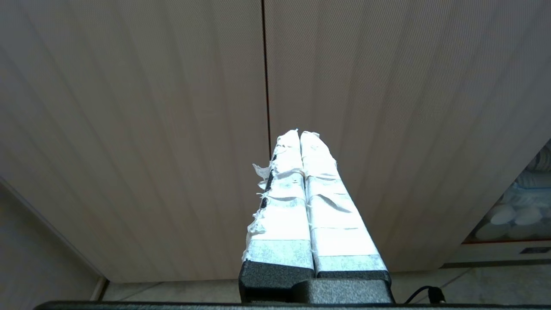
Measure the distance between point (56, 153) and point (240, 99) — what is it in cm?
33.7

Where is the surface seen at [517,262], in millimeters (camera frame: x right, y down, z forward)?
(653, 280, 760)

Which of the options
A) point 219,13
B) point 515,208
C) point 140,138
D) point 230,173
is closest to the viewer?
point 219,13

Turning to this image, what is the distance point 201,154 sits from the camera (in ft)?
1.61

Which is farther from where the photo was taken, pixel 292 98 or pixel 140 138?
pixel 140 138

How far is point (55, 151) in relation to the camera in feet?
1.56

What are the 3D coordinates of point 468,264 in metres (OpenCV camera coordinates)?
(0.527, 0.289, 0.771)

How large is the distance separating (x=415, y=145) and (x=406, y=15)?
0.21m

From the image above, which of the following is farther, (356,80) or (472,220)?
(472,220)

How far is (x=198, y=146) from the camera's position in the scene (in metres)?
0.48

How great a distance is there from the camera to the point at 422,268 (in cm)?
72.9

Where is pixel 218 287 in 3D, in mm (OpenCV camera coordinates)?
(-178, 395, 867)

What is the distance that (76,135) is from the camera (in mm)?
455

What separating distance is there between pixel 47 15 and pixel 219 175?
0.32 meters

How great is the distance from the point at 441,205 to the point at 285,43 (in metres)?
0.43

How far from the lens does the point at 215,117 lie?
1.439 feet

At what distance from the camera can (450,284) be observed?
0.73 meters

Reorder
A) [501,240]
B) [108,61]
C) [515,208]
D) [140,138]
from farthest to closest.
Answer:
[501,240], [515,208], [140,138], [108,61]

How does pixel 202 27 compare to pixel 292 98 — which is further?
pixel 292 98

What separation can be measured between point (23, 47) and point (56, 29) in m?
0.06

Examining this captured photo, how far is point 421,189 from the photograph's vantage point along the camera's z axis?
52.7 cm

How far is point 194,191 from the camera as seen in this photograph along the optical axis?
0.56 metres

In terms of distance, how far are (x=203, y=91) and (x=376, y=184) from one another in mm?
353
